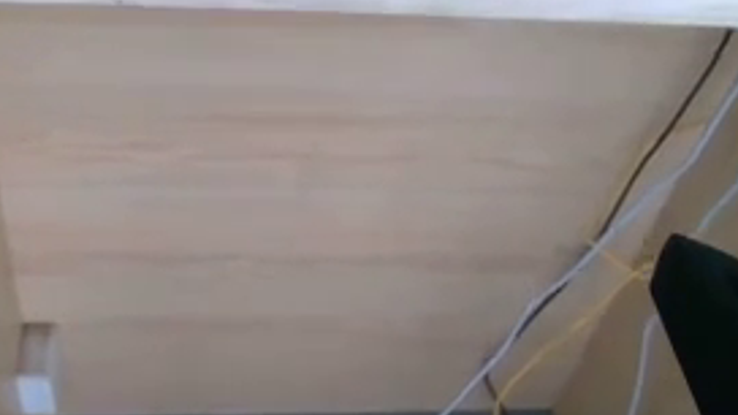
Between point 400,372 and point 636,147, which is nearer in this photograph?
point 636,147

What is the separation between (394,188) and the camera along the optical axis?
1.007 m

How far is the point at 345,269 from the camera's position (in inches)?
42.51

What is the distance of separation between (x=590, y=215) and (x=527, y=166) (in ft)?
0.391

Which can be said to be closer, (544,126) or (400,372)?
(544,126)

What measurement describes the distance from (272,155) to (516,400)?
1.908ft

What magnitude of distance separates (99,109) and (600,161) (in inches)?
21.05

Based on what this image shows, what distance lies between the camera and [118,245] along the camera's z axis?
992 millimetres

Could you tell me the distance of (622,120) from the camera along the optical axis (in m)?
0.998

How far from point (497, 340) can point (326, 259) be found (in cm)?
29.2

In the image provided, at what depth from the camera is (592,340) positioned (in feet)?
4.048

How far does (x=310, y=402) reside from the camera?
1.248 meters

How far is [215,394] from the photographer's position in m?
1.204

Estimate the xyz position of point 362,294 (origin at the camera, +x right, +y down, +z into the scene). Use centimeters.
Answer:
(-0.7, 10.8, 111.6)

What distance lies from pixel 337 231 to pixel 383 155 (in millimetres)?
115

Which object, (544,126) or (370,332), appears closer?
(544,126)

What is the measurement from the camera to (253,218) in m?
1.002

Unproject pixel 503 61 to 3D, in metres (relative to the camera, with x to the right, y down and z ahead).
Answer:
(0.128, -0.138, 0.922)

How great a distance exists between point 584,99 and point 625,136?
0.076 m

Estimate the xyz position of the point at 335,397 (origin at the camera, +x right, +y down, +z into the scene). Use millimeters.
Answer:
(-44, 264, 1252)

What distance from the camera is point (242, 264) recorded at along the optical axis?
41.21 inches
